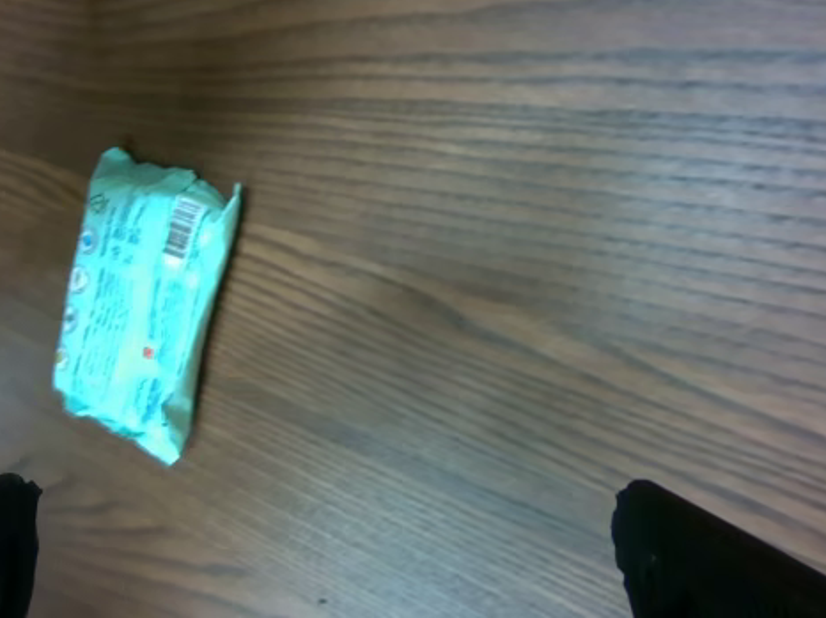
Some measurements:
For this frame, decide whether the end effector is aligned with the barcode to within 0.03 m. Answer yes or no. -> no
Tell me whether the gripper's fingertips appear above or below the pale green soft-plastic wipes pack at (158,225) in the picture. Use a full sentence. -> The gripper's fingertips appear below the pale green soft-plastic wipes pack at (158,225) in the picture.
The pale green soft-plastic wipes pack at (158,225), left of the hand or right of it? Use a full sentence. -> The side of the gripper that the pale green soft-plastic wipes pack is on is the left.
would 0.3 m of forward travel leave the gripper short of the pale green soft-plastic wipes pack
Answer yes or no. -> no
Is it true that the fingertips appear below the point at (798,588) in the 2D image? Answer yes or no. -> No.
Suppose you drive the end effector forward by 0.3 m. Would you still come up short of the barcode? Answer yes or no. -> no
